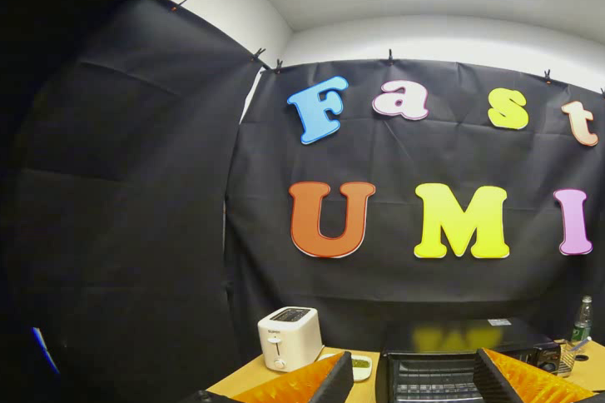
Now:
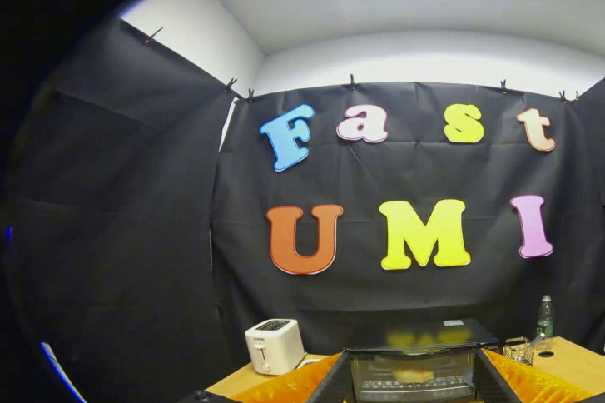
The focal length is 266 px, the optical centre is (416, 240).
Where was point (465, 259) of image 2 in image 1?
[504, 251]
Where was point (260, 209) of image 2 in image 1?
[283, 183]
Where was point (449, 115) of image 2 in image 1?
[493, 98]
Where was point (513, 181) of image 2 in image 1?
[556, 173]
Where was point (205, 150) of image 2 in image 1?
[226, 118]
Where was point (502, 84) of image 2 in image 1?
[546, 74]
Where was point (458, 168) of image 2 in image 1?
[500, 154]
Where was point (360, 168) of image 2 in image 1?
[397, 146]
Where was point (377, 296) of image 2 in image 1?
[406, 286]
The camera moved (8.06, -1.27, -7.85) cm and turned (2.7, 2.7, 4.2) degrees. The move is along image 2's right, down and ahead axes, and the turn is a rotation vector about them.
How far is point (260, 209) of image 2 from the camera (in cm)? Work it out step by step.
Same point in image 1: (283, 183)
Lens distortion: too large to triangulate
Estimated depth ≈ 90.2 cm
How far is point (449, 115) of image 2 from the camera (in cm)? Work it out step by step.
Same point in image 1: (493, 98)
Lens distortion: too large to triangulate
Estimated depth ≈ 104.9 cm
